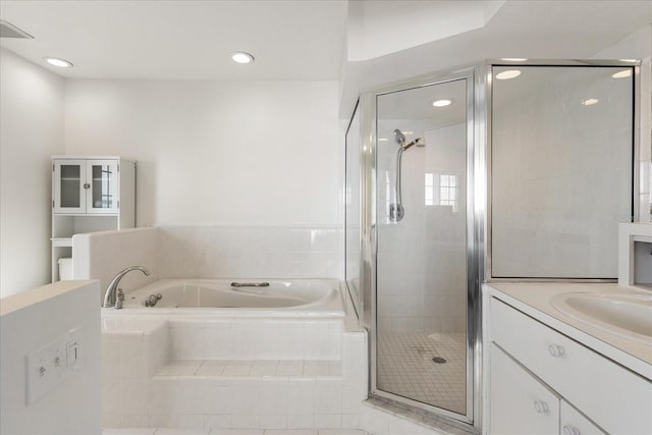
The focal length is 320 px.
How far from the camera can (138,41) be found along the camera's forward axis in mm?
2381

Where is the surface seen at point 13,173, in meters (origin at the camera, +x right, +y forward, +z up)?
(-2.44, 2.54, 0.34)

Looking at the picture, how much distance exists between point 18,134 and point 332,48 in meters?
2.57

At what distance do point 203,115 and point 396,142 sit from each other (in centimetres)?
200

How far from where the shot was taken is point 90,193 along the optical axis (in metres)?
2.79

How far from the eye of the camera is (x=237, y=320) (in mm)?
2018

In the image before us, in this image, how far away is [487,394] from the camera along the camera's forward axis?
152cm

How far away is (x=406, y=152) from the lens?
1.99m

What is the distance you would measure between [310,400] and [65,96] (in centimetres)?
344

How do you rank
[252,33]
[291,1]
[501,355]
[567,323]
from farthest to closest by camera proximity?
1. [252,33]
2. [291,1]
3. [501,355]
4. [567,323]

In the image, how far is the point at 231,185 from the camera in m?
3.08

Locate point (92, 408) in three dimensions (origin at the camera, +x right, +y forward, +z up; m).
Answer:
(-0.60, 0.83, -0.49)

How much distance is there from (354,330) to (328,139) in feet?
6.00

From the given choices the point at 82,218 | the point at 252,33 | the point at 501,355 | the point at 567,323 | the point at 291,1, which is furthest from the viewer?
the point at 82,218

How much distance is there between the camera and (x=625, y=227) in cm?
142

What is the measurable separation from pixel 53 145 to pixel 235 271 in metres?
1.98

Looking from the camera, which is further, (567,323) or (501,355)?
(501,355)

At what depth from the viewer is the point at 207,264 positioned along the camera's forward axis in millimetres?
3064

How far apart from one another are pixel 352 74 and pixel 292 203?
4.78 feet

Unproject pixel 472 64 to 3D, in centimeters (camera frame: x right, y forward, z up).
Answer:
(72, 160, 75)

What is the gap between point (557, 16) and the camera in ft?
4.51

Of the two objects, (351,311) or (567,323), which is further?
(351,311)
